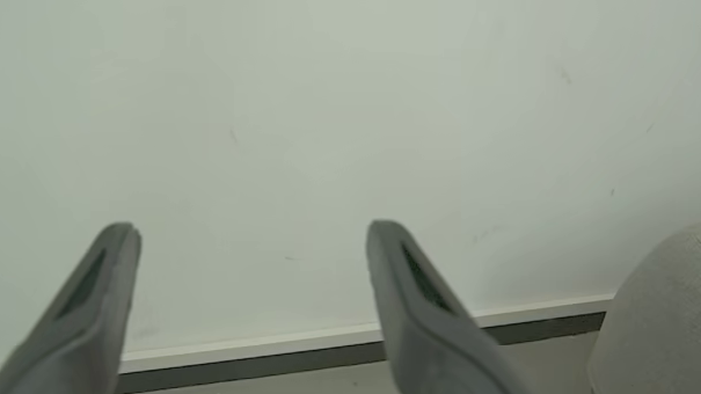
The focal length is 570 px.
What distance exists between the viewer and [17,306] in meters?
0.635

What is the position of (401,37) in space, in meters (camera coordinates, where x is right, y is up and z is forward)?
(0.056, 0.184, 0.673)

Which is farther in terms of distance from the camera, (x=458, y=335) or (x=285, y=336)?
(x=285, y=336)

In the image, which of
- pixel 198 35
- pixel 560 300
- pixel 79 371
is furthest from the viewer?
pixel 560 300

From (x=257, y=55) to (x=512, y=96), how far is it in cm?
33.5

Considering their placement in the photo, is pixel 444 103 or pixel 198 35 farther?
pixel 444 103

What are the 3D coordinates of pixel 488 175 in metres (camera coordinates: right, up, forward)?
(0.179, 0.029, 0.800)

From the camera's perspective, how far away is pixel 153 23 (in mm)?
564

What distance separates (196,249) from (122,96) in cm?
21.5

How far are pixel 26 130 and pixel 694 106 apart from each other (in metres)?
0.878

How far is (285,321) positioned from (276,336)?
2.7 cm

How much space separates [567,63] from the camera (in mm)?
767

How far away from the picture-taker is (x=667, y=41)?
2.647 ft

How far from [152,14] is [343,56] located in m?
0.220

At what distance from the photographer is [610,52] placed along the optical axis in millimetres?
782

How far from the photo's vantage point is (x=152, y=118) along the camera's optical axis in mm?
604

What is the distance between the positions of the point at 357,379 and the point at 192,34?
53.7 centimetres

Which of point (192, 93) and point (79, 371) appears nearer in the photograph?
point (79, 371)

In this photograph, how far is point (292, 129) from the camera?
671mm

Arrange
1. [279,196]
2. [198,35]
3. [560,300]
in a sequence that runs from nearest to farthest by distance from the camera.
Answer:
[198,35] → [279,196] → [560,300]

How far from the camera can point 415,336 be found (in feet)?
0.274

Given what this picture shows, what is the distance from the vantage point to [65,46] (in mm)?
540

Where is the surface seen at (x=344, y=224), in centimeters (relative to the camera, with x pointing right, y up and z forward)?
(-1.0, -3.6, 75.5)
